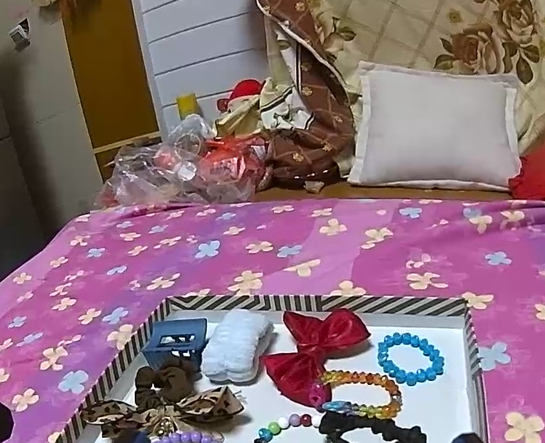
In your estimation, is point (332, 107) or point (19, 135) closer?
point (332, 107)

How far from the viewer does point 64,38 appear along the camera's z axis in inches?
55.28

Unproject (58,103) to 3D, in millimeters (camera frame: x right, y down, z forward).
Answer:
(-896, -553, 1529)

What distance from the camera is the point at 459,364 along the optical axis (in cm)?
31.8

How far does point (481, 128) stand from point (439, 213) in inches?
15.15

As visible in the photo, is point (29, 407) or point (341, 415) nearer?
point (341, 415)

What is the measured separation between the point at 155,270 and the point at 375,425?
0.454 m

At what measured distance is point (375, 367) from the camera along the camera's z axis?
0.337 meters

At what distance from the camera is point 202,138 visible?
1115 mm

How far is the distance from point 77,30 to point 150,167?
31.24 inches

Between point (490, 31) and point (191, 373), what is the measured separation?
1.038 metres

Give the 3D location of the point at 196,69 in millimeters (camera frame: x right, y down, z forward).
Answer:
(-250, -513, 1279)

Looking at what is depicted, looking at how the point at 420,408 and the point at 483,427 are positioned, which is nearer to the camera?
the point at 483,427

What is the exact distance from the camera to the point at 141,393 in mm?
330

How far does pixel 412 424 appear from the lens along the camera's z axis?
270 millimetres

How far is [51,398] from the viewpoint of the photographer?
0.378m

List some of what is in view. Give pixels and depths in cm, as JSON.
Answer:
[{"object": "black scrunchie", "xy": [372, 433], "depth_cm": 27.0}, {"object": "striped-rim tray", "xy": [474, 360], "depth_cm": 28.3}]

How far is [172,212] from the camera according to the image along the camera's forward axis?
90.3 cm
